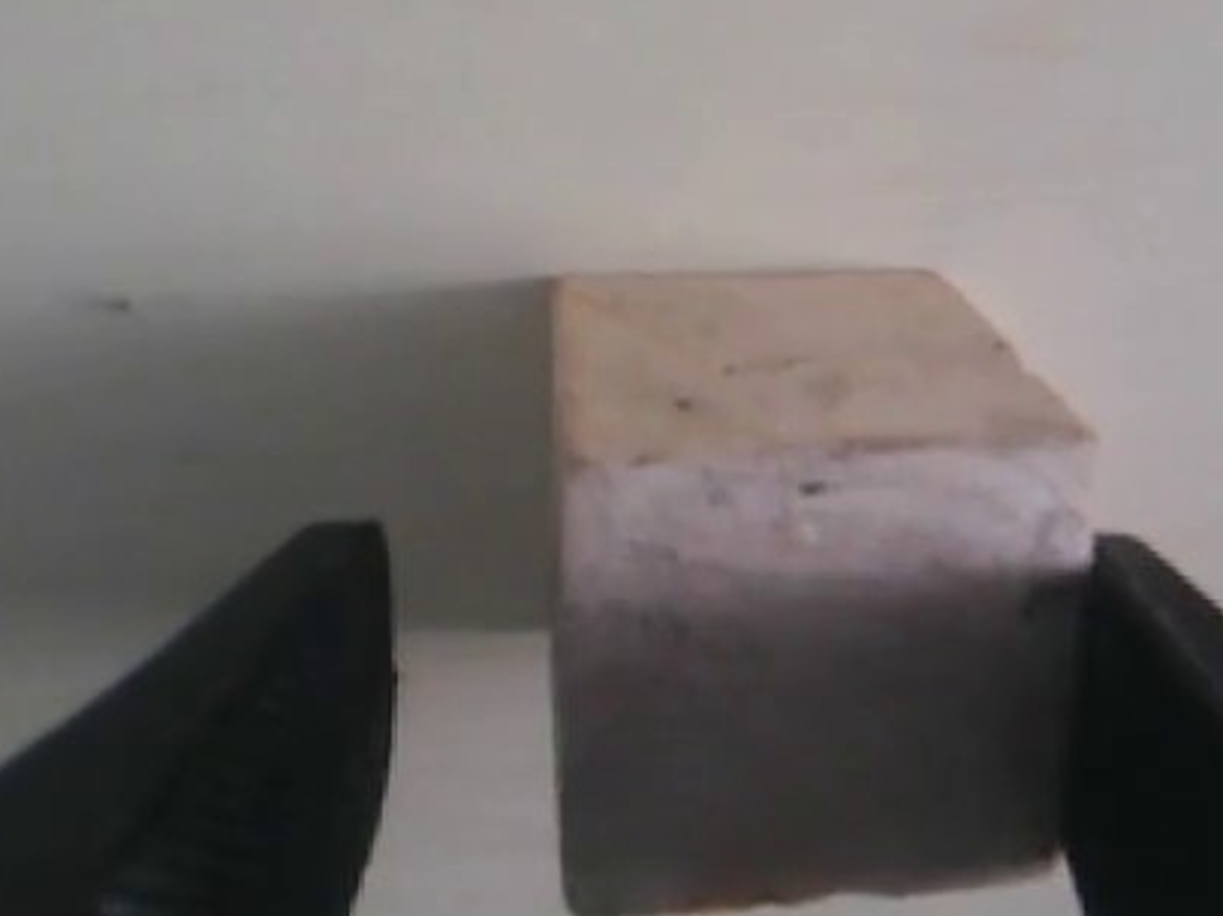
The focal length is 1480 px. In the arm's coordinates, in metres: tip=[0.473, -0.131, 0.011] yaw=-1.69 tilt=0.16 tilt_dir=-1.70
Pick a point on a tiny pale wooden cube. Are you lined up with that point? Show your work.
Tiny pale wooden cube: pixel (829, 537)
Where the gripper would land: (740, 638)
Error right in the picture ≈ 0.004 m
Error up in the picture ≈ 0.014 m
Picture right, in the arm's axes = (cos(yaw), sin(yaw)) = (cos(-1.69), sin(-1.69)) = (-0.119, -0.993)
Picture up, in the arm's axes = (-sin(yaw), cos(yaw)) = (0.993, -0.119)
Move = error right · picture right + error up · picture up = 0.004 · (-0.119, -0.993) + 0.014 · (0.993, -0.119) = (0.013, -0.006) m
New position = tip + move = (0.473, -0.131) + (0.013, -0.006) = (0.486, -0.137) m
Distance to move = √(0.013² + (-0.006)²) = 0.014 m
Lined up (within 0.02 m)? 0.014 < 0.02, so yes
